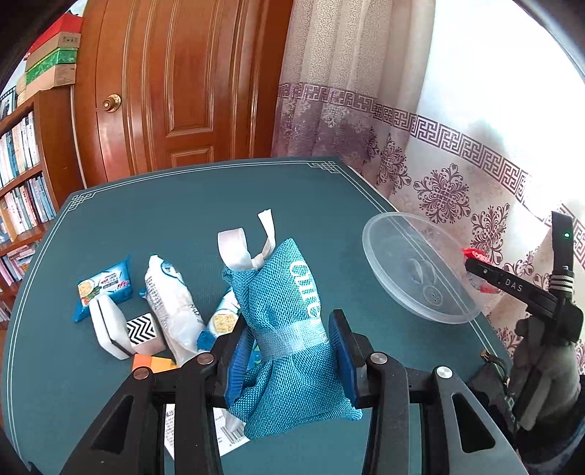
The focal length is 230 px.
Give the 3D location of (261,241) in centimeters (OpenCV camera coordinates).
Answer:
(-4.8, -2.2, 32.1)

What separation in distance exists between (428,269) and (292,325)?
1.036 ft

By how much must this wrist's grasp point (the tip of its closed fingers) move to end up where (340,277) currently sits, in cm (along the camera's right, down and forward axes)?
(6.1, -0.8, 16.1)

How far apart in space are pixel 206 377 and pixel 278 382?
0.103 feet

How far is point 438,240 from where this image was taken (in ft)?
1.193

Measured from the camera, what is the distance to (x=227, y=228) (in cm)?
33.3

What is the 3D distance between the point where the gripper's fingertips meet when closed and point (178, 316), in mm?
111

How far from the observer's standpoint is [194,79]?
1.832 ft

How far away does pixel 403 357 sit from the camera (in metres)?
0.215

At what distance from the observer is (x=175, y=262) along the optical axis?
10.68 inches

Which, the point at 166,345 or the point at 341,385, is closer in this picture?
the point at 341,385

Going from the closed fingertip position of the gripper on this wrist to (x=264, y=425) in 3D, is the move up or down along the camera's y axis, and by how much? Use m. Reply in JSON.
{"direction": "down", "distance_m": 0.035}

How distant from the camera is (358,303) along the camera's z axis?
0.868 feet

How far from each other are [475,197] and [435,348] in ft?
1.022

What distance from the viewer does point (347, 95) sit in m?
0.462

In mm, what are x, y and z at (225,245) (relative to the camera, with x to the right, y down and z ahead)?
(-34, -6, 107)

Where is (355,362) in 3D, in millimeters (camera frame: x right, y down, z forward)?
(23, 40, 76)

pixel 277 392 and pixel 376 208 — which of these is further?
pixel 376 208

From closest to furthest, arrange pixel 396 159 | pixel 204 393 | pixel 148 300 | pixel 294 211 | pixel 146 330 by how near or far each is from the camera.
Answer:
1. pixel 204 393
2. pixel 146 330
3. pixel 148 300
4. pixel 294 211
5. pixel 396 159

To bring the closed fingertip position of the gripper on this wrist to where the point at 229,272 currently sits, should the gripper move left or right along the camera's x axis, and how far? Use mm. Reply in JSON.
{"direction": "left", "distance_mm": 31}

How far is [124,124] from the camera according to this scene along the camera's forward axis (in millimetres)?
545

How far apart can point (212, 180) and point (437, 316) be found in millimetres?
461

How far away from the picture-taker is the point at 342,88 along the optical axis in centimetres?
44.2

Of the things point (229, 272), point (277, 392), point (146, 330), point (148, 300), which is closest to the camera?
point (277, 392)

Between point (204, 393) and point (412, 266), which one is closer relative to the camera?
point (204, 393)

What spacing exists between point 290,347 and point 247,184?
40.0 centimetres

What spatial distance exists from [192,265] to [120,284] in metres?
0.101
